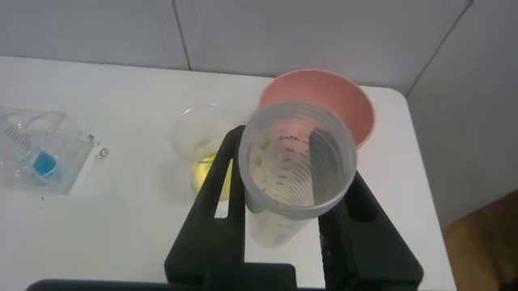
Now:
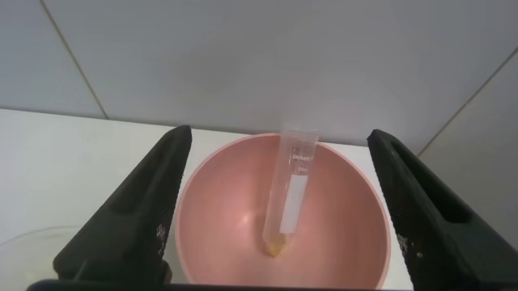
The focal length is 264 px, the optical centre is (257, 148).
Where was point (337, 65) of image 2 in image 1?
[348, 27]
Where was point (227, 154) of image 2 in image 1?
[281, 82]
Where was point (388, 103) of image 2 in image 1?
[383, 53]
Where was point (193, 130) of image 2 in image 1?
[250, 77]
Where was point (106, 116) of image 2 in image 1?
[189, 68]
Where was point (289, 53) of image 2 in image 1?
[318, 20]
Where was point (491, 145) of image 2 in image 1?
[459, 83]
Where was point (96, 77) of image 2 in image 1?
[191, 40]
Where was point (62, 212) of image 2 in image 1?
[178, 123]
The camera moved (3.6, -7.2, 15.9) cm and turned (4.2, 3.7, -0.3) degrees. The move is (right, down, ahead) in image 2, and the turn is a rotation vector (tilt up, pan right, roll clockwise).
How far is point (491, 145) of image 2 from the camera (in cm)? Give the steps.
Same point in image 1: (459, 83)
Lens distortion: small
Corrected for the turn = (459, 83) rotated by (-4.2, -3.7, 0.3) degrees = (431, 107)
Disparity in x = 431 - 491 = -60 px
Pixels from centre = 431 - 257 = 174 px
Depth = (focal length · move right - pixels from centre · move ahead) / disparity = (264 · 3.6 - 174 · 15.9) / (-60) = (950.4 - 2766.6) / (-60) = -1816.2 / (-60) = 30.3 cm
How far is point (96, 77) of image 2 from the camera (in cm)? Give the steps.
Same point in image 1: (191, 40)
Lens distortion: small
Corrected for the turn = (191, 40) rotated by (-4.2, -3.7, 0.3) degrees = (175, 60)
Disparity in x = 175 - 96 = 79 px
Pixels from centre = 175 - 257 = -82 px
Depth = (focal length · move right - pixels from centre · move ahead) / disparity = (264 · 3.6 - (-82) · 15.9) / 79 = (950.4 - (-1303.8)) / 79 = 2254.2 / 79 = 28.5 cm
